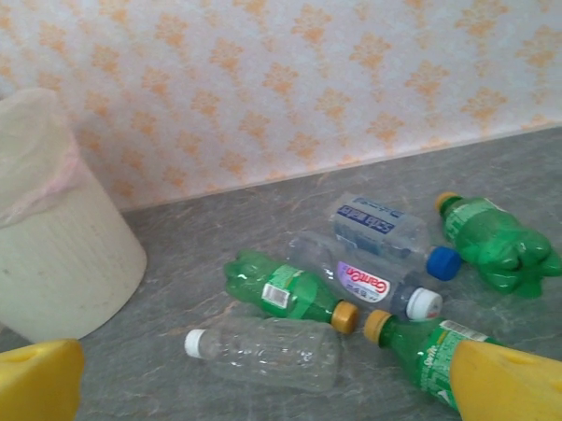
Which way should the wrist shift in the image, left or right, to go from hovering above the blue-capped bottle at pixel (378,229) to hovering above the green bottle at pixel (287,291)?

left

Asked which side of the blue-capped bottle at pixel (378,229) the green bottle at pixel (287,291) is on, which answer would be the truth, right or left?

left

